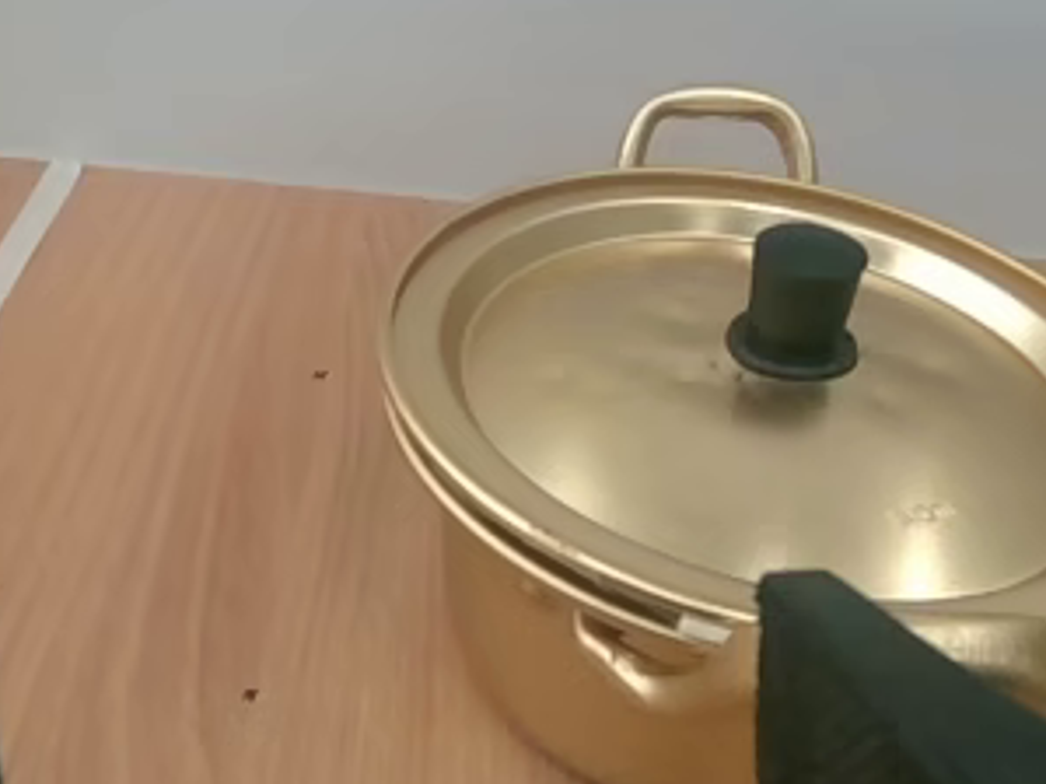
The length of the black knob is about 33 mm.
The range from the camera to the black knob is 269 mm.
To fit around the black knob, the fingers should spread 21 mm.
